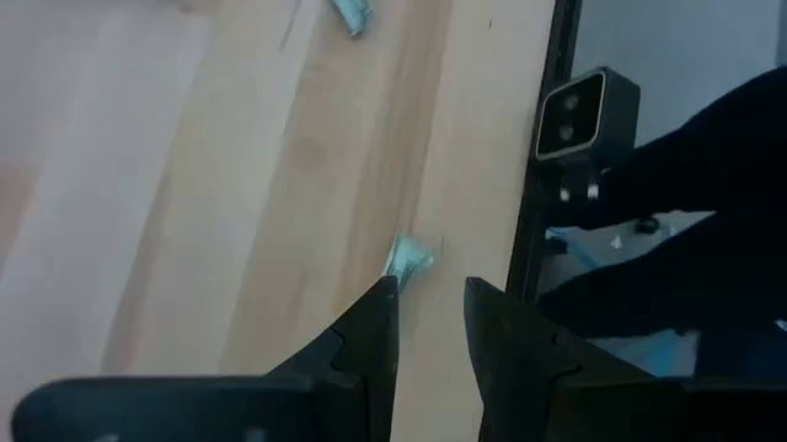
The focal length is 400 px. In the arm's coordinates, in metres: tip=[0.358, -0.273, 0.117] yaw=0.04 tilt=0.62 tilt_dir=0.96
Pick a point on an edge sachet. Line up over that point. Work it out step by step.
Edge sachet: at (410, 259)
Where the gripper would land: (340, 287)
Error right in the image ≈ 0.035 m
Error up in the image ≈ 0.014 m
Image right, in the arm's axes = (cos(yaw), sin(yaw)) = (cos(0.04), sin(0.04)) = (0.999, 0.040)
Image up, in the arm's axes = (-sin(yaw), cos(yaw)) = (-0.040, 0.999)
Move = error right × image right + error up × image up = 0.035 × (0.999, 0.040) + 0.014 × (-0.040, 0.999) = (0.034, 0.015) m
Goal = tip + move = (0.358, -0.273) + (0.034, 0.015) = (0.392, -0.258) m
Length of the move = √(0.034² + 0.015²) = 0.037 m
Lined up before moving (within 0.02 m)? 0.037 ≥ 0.02, so no
